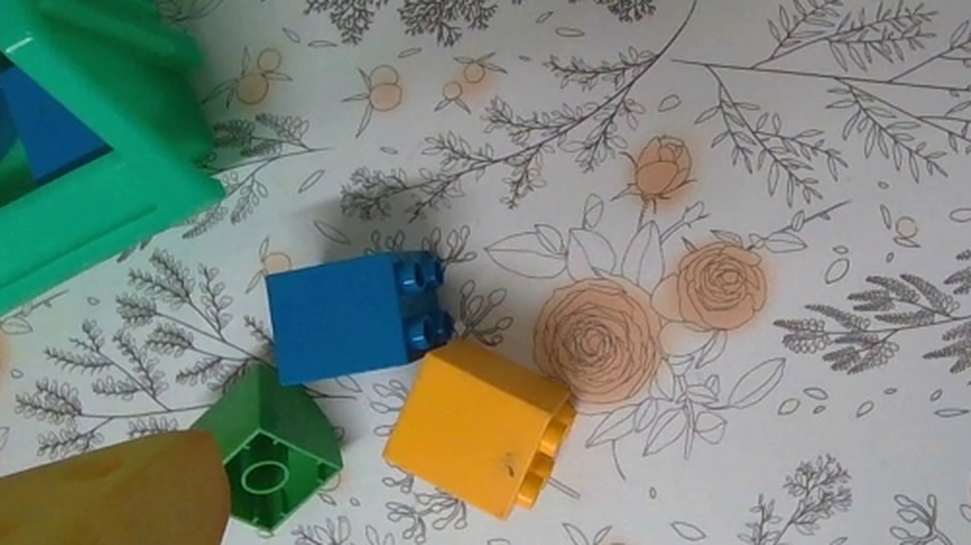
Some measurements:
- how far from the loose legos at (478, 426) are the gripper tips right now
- 117 mm
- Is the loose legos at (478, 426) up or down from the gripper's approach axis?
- down
